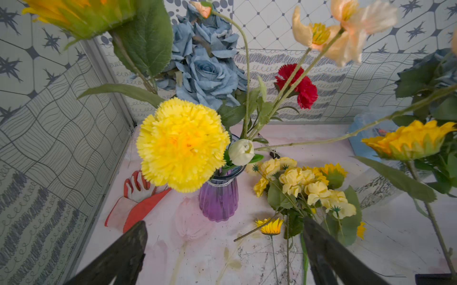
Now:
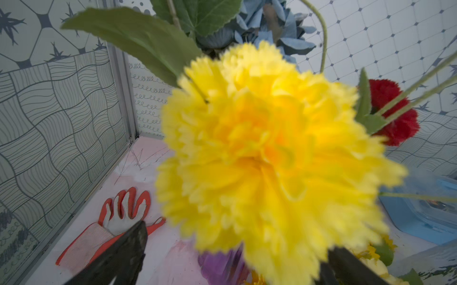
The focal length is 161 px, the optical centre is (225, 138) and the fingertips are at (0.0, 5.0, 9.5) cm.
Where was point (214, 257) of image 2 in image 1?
[209, 202]
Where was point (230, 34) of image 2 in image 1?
[174, 64]
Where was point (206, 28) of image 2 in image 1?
[154, 70]
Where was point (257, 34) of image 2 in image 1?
[195, 53]
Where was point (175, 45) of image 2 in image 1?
[138, 92]
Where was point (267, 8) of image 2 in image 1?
[195, 37]
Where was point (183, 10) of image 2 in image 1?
[138, 58]
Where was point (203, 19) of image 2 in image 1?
[152, 64]
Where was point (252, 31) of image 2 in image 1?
[188, 56]
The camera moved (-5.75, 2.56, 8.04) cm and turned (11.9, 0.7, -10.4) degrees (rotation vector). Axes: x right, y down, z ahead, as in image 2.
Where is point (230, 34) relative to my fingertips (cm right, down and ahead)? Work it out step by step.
Same point in image 1: (174, 64)
Lens distortion: small
With the camera's turn undone = (174, 64) rotated by (-11.9, -0.7, 10.4) degrees = (186, 94)
Shift in y = 94 - 34 = 60 px
Pixels from centre = 94 - 138 = -44 px
Depth = (focal length × move down - pixels from centre × move ahead) / shift = (161 × 2.56 - (-44) × 8.04) / 60 = (412.16 - (-353.76)) / 60 = 765.92 / 60 = 12.8 cm
Right of the camera ≈ 0.4 cm
Down from the camera ≈ -7.8 cm
From the fingertips = (right, down, depth) - fingertips = (0.4, -7.8, 12.8) - (0.0, 5.0, 9.5) = (0.4, -12.8, 3.3) cm
If I closed now, would that point be between the fingertips? no
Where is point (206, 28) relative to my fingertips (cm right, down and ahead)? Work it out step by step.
Same point in image 1: (154, 70)
Lens distortion: small
With the camera's turn undone = (154, 70) rotated by (-11.9, -0.7, 10.4) degrees = (166, 96)
Shift in y = 96 - 28 = 68 px
Pixels from centre = 96 - 138 = -42 px
Depth = (focal length × move down - pixels from centre × move ahead) / shift = (161 × 2.56 - (-42) × 8.04) / 68 = (412.16 - (-337.68)) / 68 = 749.84 / 68 = 11.0 cm
Right of the camera ≈ -1.3 cm
Down from the camera ≈ -7.1 cm
From the fingertips = (right, down, depth) - fingertips = (-1.3, -7.1, 11.0) - (0.0, 5.0, 9.5) = (-1.3, -12.1, 1.5) cm
If I closed now, would that point be between the fingertips? no
